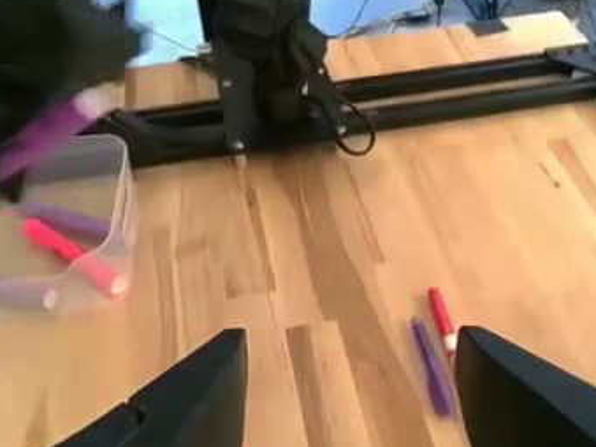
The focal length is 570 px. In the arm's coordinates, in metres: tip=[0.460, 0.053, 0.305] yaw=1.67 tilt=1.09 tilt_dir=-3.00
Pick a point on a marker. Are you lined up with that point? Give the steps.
Marker: pixel (57, 120)
Spot straight below the gripper: below the image
Gap right in the image ≈ -0.155 m
Gap up in the image ≈ 0.203 m
Image right, in the arm's axes = (cos(yaw), sin(yaw)) = (cos(1.67), sin(1.67)) = (-0.099, 0.995)
Image up, in the arm's axes = (-sin(yaw), cos(yaw)) = (-0.995, -0.099)
Move = gap right · image right + gap up · image up = -0.155 · (-0.099, 0.995) + 0.203 · (-0.995, -0.099) = (-0.187, -0.174) m
Goal = tip + move = (0.460, 0.053) + (-0.187, -0.174) = (0.273, -0.121) m
Distance to move = √((-0.187)² + (-0.174)²) = 0.255 m
Lined up (within 0.02 m)? 0.255 ≥ 0.02, so no
